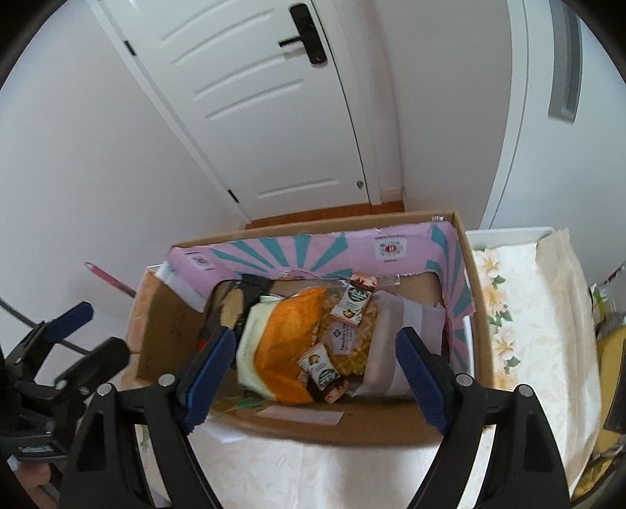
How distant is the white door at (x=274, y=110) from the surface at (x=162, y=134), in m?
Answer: 0.543
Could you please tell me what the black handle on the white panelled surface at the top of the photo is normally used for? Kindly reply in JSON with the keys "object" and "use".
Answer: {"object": "door handle", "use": "opening and closing the door"}
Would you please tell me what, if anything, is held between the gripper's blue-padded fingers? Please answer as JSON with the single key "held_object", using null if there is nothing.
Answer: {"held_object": null}
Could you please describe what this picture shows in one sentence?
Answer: A cardboard box with a pink and teal patterned edge, holding several packaged items, sits on a floral-patterned covering in a room with white walls and a white door, with dark gripper fingers in the foreground.
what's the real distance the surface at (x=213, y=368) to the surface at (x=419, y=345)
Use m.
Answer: 0.084
